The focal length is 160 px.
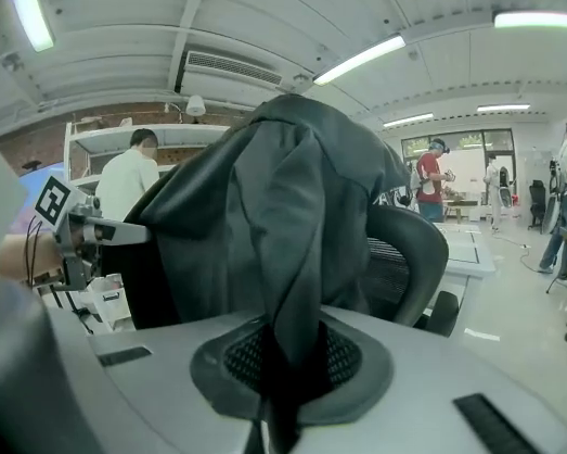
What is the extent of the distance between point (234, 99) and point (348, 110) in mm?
2749

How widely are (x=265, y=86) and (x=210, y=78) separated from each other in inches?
31.68

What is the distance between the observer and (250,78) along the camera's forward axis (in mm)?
1708

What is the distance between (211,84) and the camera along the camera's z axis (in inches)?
66.37

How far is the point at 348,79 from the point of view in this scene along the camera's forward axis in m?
2.120

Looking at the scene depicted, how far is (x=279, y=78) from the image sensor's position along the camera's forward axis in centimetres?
183.5

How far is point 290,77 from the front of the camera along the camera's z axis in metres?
2.101

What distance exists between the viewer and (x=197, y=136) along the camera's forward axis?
1.732 meters

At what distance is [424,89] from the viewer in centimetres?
192.7

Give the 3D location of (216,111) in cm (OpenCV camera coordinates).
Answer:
(-109.9, -180.1, 219.2)

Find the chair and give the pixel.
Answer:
[420,262]

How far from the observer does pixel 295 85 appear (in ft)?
7.628

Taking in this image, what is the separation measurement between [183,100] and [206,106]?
368 millimetres

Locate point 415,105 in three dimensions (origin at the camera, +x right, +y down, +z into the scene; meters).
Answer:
(2.776, -2.611, 2.336)
